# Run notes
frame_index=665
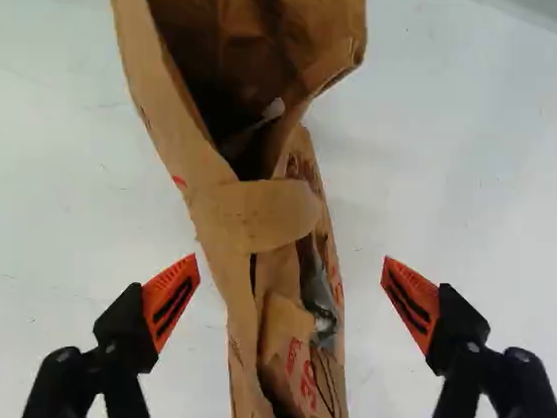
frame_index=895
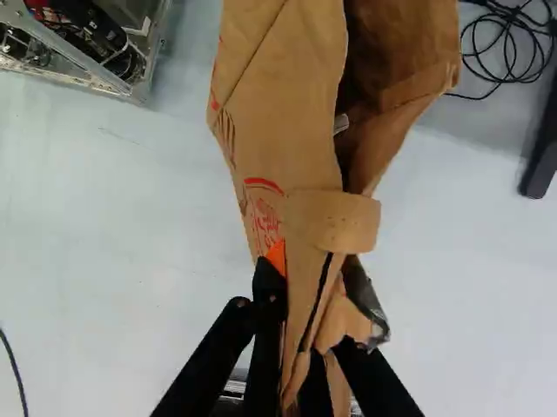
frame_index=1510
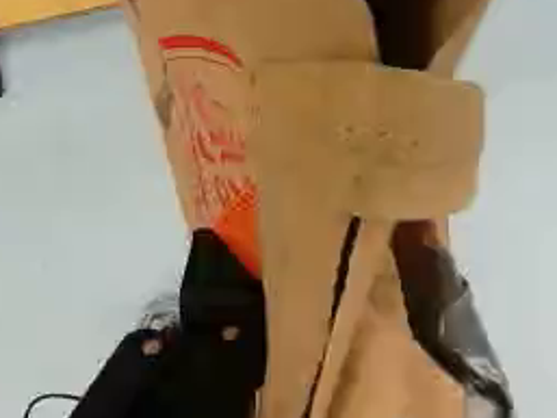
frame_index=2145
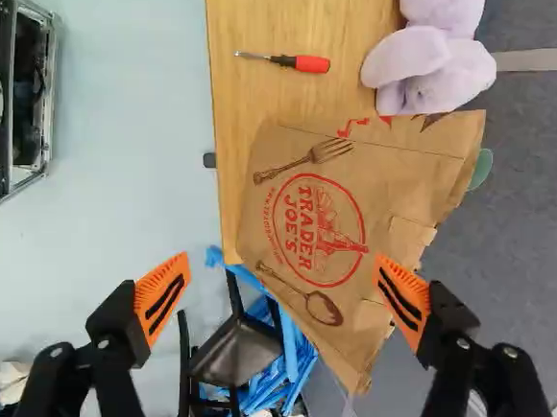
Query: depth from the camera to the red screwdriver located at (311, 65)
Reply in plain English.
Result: I'd estimate 41.0cm.
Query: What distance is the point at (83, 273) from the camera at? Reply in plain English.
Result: The point at (83, 273) sits about 114.0cm away.
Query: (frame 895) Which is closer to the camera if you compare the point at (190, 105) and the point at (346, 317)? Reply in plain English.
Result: Looks like the point at (346, 317).
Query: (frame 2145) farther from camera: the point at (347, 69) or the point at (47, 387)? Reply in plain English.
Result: Farther: the point at (347, 69)
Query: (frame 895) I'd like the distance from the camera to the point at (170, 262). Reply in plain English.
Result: 65.7cm, roughly.
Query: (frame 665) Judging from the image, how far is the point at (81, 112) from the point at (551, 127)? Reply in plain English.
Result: Around 71.1cm.
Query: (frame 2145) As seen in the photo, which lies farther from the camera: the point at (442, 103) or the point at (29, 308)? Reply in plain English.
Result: The point at (29, 308) is further away.
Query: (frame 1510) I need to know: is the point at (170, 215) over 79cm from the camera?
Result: Yes
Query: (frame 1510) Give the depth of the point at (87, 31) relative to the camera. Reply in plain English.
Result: It's roughly 110.8cm from the lens.
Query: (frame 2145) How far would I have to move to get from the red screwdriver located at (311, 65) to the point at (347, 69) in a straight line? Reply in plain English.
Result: roughly 9.7cm
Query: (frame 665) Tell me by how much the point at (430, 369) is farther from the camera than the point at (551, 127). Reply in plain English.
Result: Approximately 8.5cm.
